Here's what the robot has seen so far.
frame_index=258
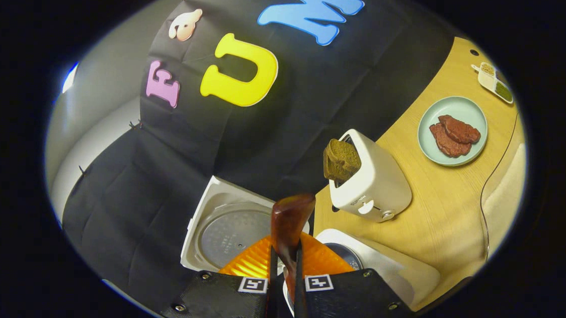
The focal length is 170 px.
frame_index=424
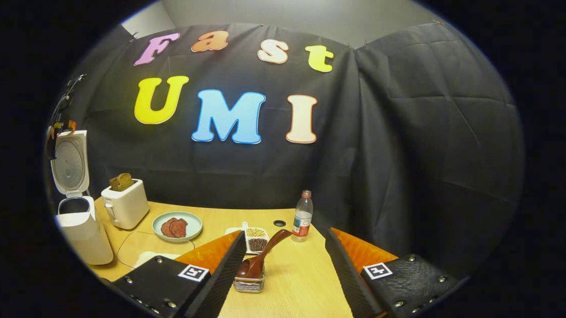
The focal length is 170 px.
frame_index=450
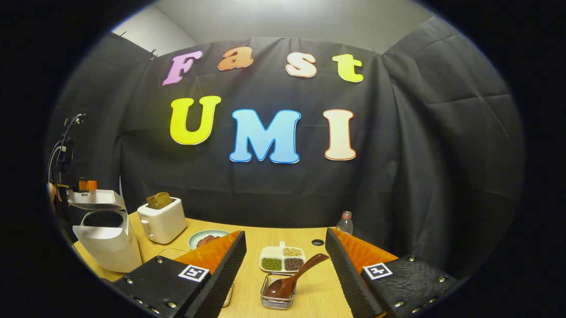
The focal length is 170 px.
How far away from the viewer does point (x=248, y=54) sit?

82 cm.

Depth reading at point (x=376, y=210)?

70 cm.

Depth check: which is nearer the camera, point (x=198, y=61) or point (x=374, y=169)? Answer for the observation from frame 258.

Point (x=374, y=169).

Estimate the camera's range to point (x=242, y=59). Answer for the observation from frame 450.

82 cm.

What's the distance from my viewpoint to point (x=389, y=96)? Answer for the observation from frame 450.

79 cm.

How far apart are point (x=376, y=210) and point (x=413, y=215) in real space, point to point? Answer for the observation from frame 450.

23 cm.

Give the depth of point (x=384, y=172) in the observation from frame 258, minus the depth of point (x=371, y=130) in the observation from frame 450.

-54 cm.

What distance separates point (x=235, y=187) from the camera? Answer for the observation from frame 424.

79 cm.

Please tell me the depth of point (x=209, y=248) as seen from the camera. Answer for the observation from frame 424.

10 cm.

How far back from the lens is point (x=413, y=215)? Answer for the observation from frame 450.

49 cm.

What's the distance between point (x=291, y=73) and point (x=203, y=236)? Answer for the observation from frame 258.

58 cm.

